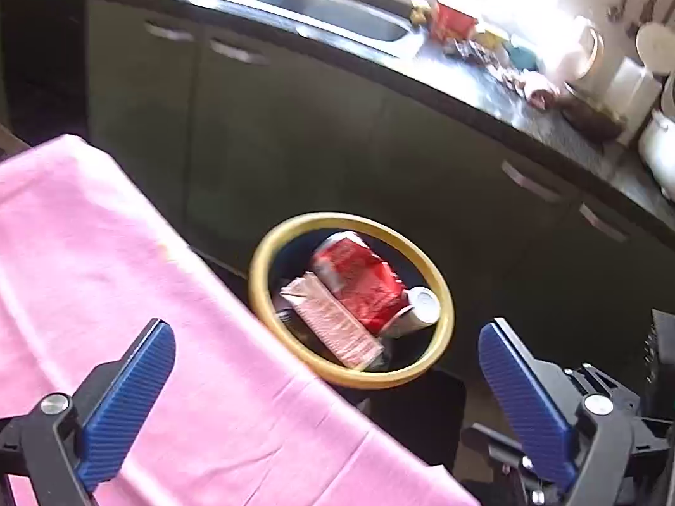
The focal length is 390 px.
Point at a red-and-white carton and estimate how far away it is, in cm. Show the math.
Location: (329, 325)
Edge pixels: (317, 338), (347, 310)
Apparent size = sqrt((347 - 317)^2 + (338 - 310)^2) = 41 px
Actual size: about 4.0 cm
Depth = focal length * actual size / apparent size = 390 * 4.0 / 41 = 38.0 cm
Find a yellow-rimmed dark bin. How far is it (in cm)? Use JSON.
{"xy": [266, 310], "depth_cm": 36.7}
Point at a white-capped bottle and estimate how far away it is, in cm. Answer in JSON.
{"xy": [422, 303], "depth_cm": 43.0}
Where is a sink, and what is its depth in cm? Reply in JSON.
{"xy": [342, 13], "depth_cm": 98.0}
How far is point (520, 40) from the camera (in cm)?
95.3
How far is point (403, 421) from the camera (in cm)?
95.4
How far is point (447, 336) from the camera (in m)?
0.395
